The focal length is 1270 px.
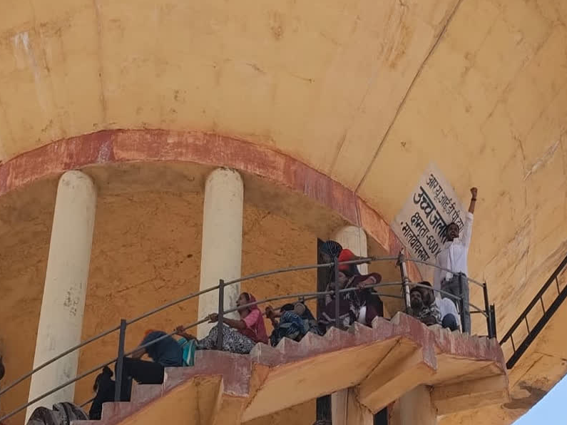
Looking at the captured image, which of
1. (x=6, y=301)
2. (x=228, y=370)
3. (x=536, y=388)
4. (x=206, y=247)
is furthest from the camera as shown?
(x=536, y=388)

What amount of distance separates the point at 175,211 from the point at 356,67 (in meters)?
3.06

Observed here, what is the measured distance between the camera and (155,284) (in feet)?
57.8

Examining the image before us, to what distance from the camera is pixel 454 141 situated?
1554 centimetres

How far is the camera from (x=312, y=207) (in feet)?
48.8

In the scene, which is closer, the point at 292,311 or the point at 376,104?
the point at 292,311

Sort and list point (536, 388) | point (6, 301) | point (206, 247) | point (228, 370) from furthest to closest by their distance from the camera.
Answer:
point (536, 388) → point (6, 301) → point (206, 247) → point (228, 370)

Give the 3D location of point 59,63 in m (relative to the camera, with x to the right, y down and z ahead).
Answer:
(-2.50, -1.67, 14.33)

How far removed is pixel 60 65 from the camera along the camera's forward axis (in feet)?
47.1

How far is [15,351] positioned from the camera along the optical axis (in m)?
17.9

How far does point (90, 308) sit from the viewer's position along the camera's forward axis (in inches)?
705

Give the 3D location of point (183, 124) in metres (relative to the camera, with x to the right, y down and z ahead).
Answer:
(-1.14, -1.01, 14.57)

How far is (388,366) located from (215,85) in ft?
12.5

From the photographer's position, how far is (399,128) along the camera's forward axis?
49.7 feet

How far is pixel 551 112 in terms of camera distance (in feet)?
53.4

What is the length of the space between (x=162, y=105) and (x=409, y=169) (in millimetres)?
3113

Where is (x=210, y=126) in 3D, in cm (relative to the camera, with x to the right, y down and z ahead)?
(-83, -99, 1463)

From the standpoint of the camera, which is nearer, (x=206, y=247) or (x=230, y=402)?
(x=230, y=402)

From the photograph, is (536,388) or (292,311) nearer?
(292,311)

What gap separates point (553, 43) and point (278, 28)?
3.74m

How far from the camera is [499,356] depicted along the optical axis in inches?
535

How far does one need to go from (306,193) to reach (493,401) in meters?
3.20

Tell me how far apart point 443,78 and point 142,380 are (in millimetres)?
5522
